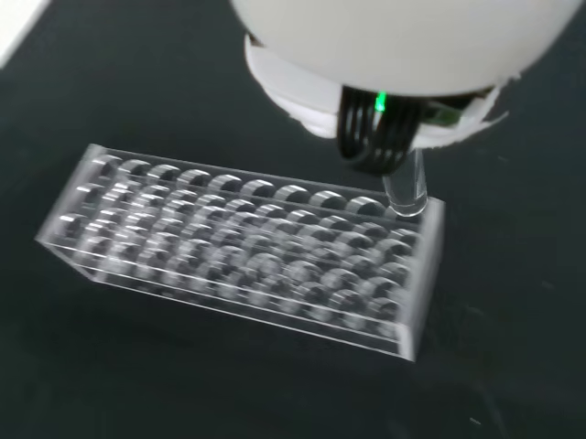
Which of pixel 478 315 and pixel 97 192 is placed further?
pixel 97 192

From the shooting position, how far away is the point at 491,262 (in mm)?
379

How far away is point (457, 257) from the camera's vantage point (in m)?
0.386

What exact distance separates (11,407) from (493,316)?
1.089ft

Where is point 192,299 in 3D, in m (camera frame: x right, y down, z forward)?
(-0.075, 0.058, 0.407)

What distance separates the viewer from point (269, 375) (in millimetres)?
369

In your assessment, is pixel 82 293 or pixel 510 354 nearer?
pixel 510 354

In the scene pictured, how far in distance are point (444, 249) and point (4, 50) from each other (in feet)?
1.623

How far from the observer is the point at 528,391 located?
0.336 meters

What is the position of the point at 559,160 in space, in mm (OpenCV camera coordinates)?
(190, -43, 406)

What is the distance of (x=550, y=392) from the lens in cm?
33.3

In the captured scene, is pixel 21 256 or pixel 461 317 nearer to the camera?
pixel 461 317

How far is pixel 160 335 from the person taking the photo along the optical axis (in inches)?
15.67

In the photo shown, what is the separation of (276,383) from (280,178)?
160 mm

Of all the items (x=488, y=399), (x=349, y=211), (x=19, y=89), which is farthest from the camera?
(x=19, y=89)

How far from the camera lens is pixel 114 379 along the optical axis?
15.27 inches

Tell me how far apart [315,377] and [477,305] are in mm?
116

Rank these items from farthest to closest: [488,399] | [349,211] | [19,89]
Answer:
[19,89] > [349,211] > [488,399]

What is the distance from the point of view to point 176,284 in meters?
0.412

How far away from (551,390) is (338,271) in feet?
0.482

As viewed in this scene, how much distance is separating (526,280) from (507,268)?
0.013m

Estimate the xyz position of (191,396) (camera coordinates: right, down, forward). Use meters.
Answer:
(-0.068, 0.117, 0.371)

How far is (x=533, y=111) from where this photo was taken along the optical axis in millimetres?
430
